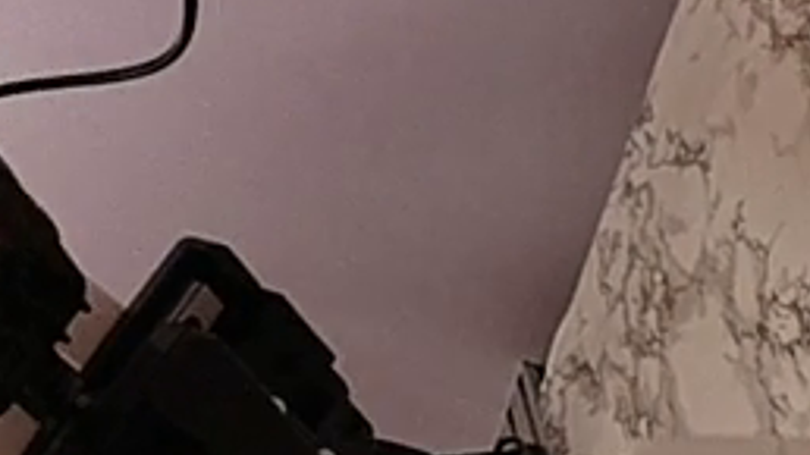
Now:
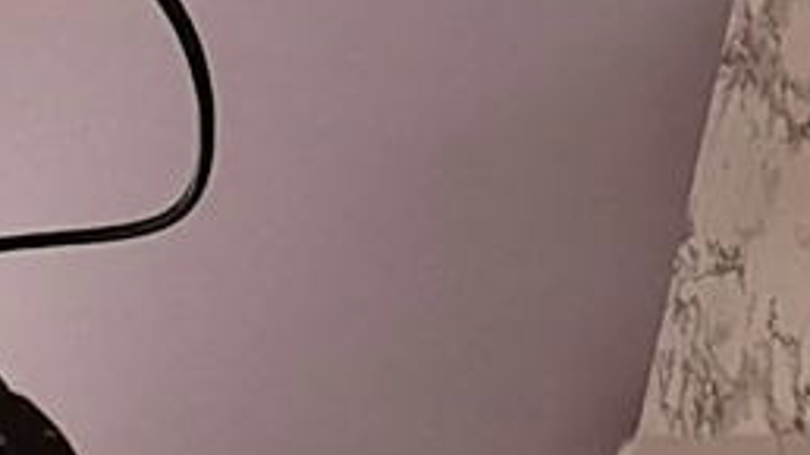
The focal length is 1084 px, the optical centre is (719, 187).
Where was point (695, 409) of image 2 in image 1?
[640, 295]
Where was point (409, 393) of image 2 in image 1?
[346, 246]
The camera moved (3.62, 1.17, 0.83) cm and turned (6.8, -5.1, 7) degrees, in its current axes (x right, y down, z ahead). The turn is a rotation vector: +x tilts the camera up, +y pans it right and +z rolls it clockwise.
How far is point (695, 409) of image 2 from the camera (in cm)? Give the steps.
In image 1: (640, 295)
Lens distortion: small
Corrected for the turn = (640, 295) rotated by (-6.8, 5.1, -7) degrees = (758, 430)
Shift in x = 758 - 695 = 63 px
Pixels from centre = 758 - 719 = 39 px
Depth = (focal length × move right - pixels from centre × move ahead) / shift = (1084 × 3.62 - 39 × 0.83) / 63 = (3924.08 - 32.37) / 63 = 3891.71 / 63 = 61.8 cm
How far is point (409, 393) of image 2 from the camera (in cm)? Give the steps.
In image 1: (346, 246)
Lens distortion: too large to triangulate
Estimated depth ≈ 78.3 cm
